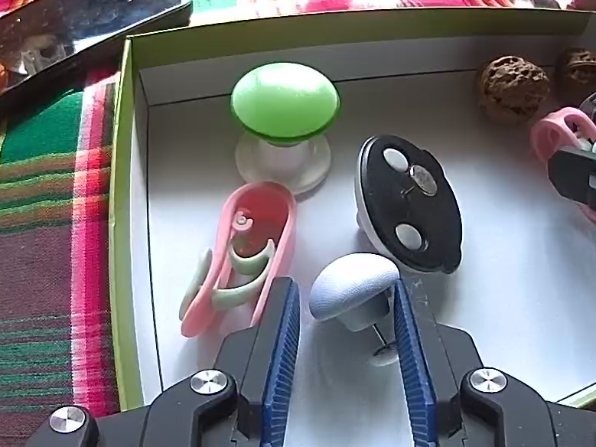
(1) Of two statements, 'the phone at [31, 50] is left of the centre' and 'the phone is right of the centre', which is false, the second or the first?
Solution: the second
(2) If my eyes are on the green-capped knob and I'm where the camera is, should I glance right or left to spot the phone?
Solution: left
